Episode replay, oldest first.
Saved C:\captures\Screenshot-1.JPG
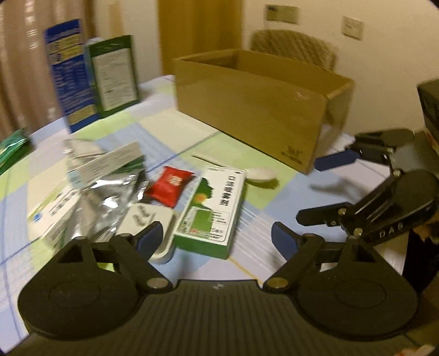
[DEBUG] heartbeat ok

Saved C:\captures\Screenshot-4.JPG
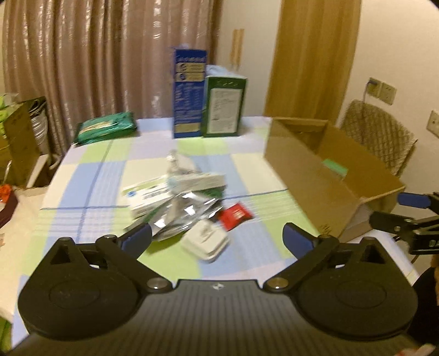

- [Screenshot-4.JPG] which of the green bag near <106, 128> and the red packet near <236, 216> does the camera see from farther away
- the green bag
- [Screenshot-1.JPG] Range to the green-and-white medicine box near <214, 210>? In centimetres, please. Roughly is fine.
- Estimated at 21 centimeters.
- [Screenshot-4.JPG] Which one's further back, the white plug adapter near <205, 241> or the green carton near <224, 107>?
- The green carton lies farther out.
